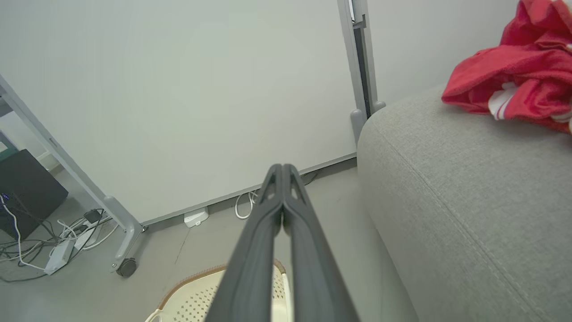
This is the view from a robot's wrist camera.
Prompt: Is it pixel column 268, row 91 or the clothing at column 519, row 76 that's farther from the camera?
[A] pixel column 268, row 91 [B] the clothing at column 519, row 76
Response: [A] pixel column 268, row 91

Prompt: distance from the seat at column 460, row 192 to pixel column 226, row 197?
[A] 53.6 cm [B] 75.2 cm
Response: [B] 75.2 cm

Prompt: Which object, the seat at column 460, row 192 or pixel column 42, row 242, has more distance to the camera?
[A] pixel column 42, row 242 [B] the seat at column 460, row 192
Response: [A] pixel column 42, row 242

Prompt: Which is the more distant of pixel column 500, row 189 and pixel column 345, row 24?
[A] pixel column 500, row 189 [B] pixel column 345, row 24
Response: [B] pixel column 345, row 24

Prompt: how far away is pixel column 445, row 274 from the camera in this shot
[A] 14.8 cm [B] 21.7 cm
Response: [B] 21.7 cm

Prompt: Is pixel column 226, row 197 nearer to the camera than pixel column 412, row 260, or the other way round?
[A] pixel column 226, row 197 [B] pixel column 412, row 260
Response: [B] pixel column 412, row 260

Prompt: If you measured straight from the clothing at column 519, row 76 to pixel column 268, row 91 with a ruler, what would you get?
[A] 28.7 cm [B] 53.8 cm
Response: [B] 53.8 cm

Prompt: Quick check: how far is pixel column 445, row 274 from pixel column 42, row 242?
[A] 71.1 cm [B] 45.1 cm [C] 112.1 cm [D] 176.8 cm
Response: [D] 176.8 cm

